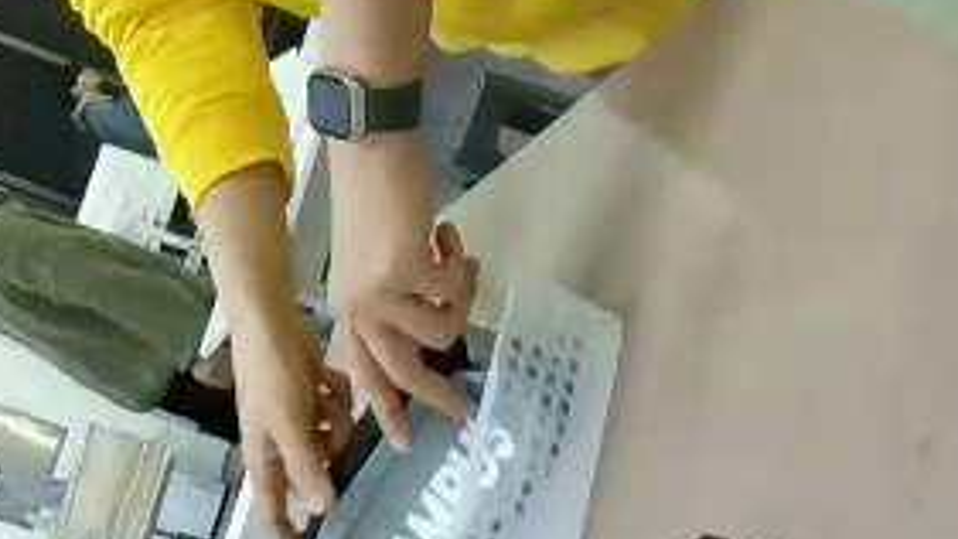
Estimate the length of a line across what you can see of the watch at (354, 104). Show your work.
Real size ≈ 6.2 cm
Opposite edges: (308, 104), (421, 104)
Size in the image = 421 - 308 = 113 px
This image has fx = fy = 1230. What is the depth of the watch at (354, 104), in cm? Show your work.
Depth = focal length * real size / size in the image = 1230 * 6.2 / 113 = 67.5 cm
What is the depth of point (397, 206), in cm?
66.4
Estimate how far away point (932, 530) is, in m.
0.367
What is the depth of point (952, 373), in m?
0.385
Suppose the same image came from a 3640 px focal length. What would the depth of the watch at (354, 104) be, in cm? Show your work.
Depth = focal length * real size / size in the image = 3640 * 6.2 / 113 = 199.7 cm
